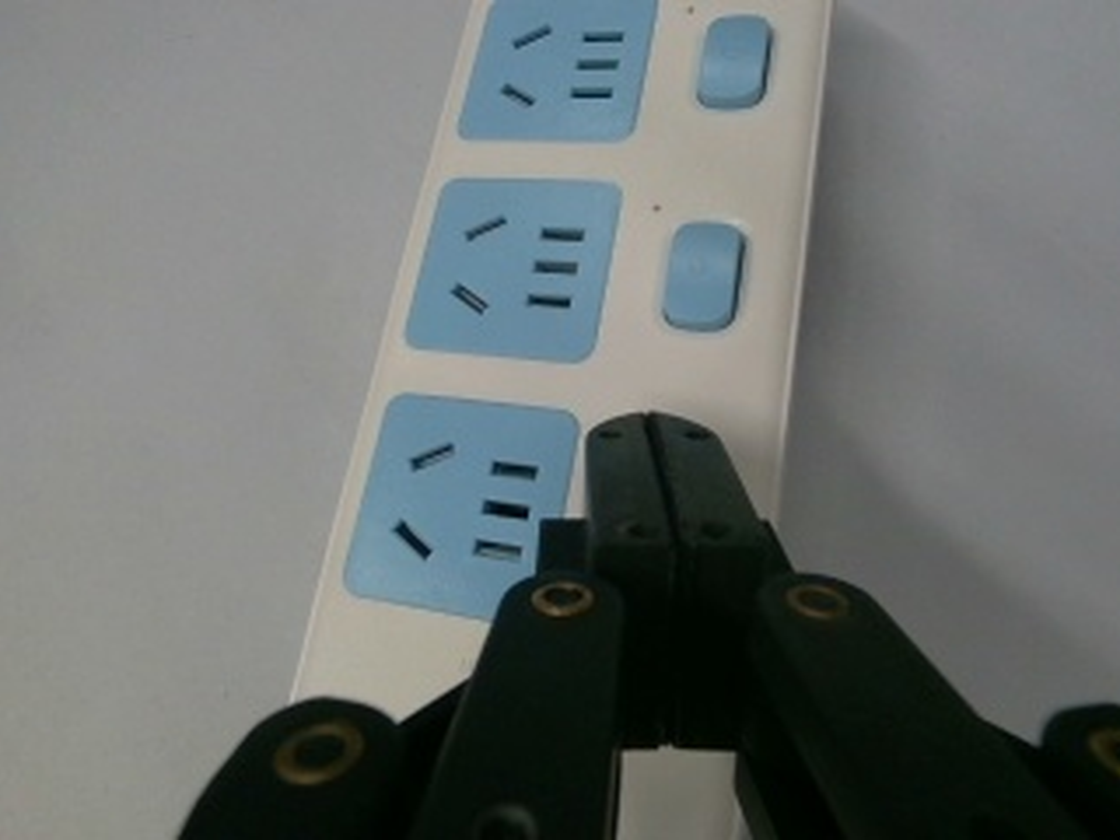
Give me the width of the blue switch near (701, 292), please. No need to be exact. Reply in plain English.
Answer: Something like 1 centimetre.
Estimate how far from the lens the blue switch near (701, 292) is. No need to be exact. Reply in plain English.
Answer: Looks like 12 centimetres.
What is the depth value of the power strip? No need to be exact. Reply in plain English.
Answer: Roughly 13 centimetres.
